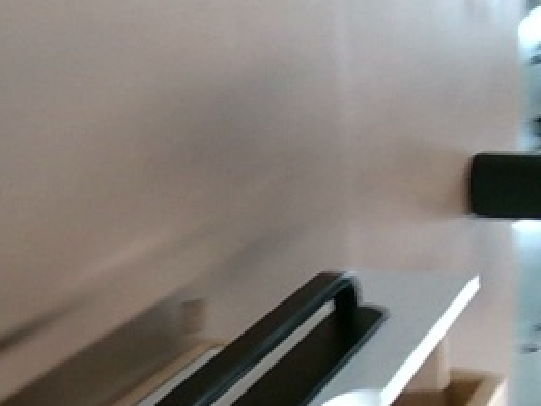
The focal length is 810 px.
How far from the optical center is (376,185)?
853 mm

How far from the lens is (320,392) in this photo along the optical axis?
324 mm

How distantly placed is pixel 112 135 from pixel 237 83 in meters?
0.149

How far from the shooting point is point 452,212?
3.678 ft

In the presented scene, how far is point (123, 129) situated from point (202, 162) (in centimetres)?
8.8

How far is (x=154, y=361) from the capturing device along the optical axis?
51.5 cm

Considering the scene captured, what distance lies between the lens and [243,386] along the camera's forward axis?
332mm

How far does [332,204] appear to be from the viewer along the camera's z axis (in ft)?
2.482

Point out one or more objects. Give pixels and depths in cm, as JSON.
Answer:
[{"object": "handle", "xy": [243, 404], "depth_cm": 31.7}]

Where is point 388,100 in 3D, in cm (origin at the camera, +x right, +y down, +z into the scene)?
(12.4, -10.5, 87.8)

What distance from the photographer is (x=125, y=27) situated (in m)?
0.484

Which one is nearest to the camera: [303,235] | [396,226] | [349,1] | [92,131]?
[92,131]

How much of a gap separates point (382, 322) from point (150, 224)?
18.6 centimetres

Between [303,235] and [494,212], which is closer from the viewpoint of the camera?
[303,235]

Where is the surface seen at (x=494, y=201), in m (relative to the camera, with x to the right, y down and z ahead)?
(0.320, 0.002, 1.177)

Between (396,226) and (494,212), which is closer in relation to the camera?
(396,226)

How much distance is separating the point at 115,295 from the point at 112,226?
4.1cm

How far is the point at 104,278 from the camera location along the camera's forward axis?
471mm
